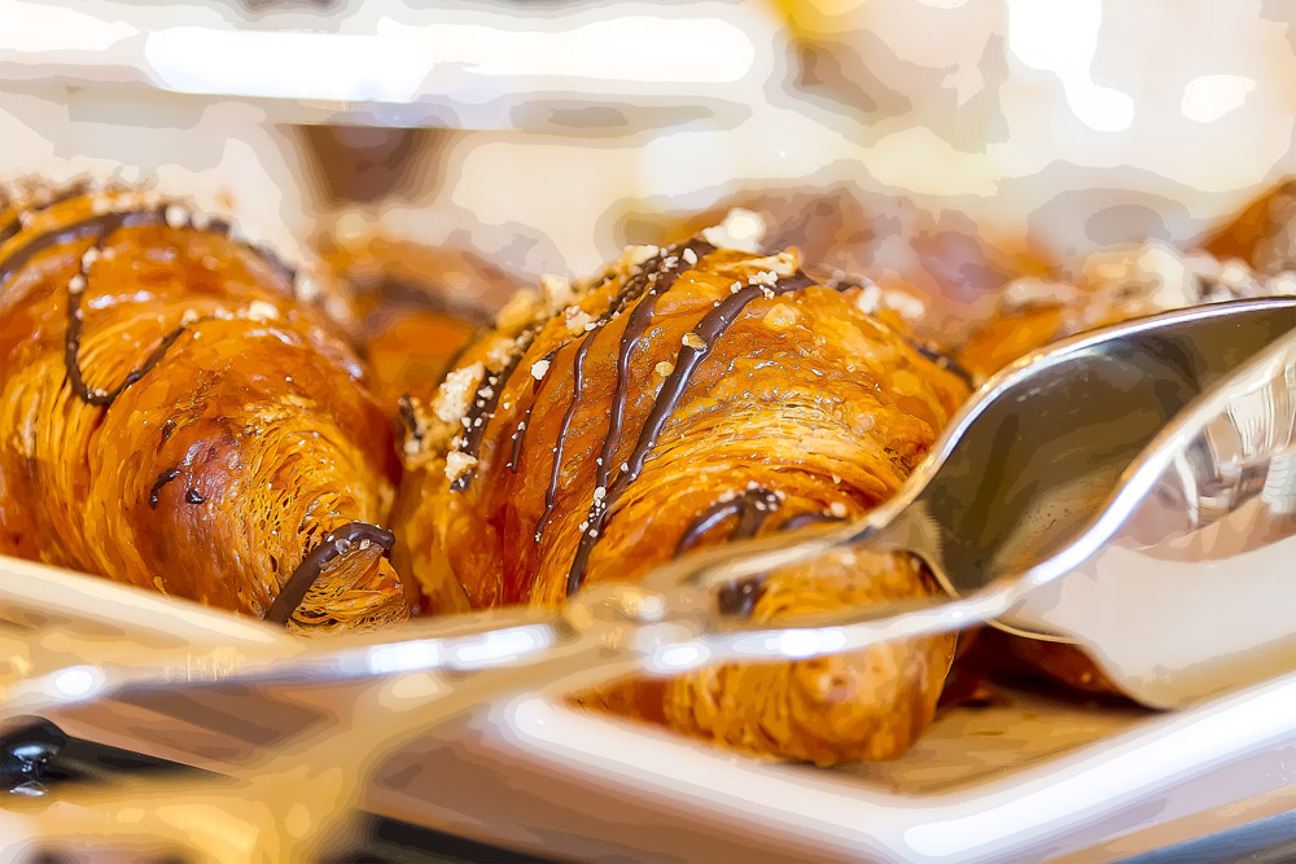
* **gripper opening for the chocolate-drizzled croissant near (688, 473) (cm):** 8.0
* **the chocolate-drizzled croissant near (688, 473) depth (cm):** 17.5
